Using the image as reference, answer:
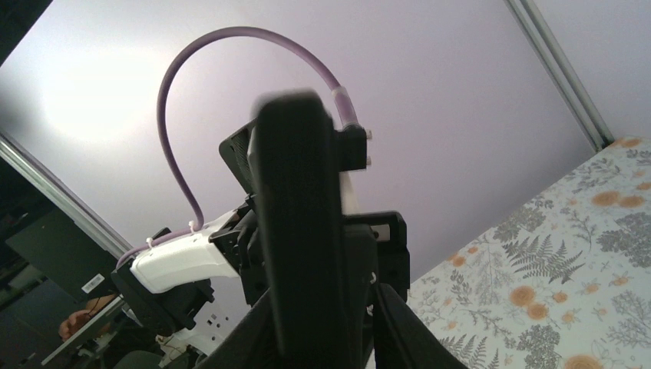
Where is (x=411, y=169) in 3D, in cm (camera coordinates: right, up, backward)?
(19.4, 4.1, -75.5)

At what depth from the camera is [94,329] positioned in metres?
0.928

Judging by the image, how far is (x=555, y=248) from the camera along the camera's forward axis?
1.889ft

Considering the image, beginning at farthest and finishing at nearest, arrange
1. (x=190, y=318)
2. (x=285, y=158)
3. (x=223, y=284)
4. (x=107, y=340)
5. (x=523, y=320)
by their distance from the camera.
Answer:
(x=107, y=340) → (x=223, y=284) → (x=523, y=320) → (x=190, y=318) → (x=285, y=158)

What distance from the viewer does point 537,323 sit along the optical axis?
494 millimetres

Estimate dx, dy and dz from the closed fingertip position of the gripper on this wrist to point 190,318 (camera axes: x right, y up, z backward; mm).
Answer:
(-195, -151, -368)

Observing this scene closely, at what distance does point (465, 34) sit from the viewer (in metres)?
0.673

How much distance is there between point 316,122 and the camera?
6.2 cm

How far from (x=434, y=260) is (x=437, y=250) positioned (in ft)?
0.093

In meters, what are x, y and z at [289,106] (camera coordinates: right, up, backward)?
(-0.007, 0.015, -0.062)

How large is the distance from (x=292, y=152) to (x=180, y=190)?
0.768 m

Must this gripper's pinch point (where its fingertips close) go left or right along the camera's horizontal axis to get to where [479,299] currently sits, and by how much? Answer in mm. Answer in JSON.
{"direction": "right", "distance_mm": 278}

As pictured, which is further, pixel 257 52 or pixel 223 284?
pixel 223 284

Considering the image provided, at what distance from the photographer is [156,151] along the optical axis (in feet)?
2.387

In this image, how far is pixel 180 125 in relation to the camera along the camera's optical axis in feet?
2.333

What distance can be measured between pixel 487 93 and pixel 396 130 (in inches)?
8.18

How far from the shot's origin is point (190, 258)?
368mm

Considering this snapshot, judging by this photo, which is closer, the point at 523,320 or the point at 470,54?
the point at 523,320

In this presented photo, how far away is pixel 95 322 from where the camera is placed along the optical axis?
2.993ft

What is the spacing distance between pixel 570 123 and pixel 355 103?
1.585ft

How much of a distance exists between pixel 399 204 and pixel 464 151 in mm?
190

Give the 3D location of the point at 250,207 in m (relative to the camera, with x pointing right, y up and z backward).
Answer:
(-0.075, -0.020, -0.323)

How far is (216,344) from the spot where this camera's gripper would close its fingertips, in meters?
0.457

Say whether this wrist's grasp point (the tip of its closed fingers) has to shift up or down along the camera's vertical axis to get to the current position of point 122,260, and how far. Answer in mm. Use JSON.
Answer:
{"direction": "down", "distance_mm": 66}

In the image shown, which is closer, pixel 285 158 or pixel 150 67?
pixel 285 158

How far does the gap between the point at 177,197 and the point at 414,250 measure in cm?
58.2

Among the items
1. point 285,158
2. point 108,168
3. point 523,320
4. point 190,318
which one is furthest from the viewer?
point 108,168
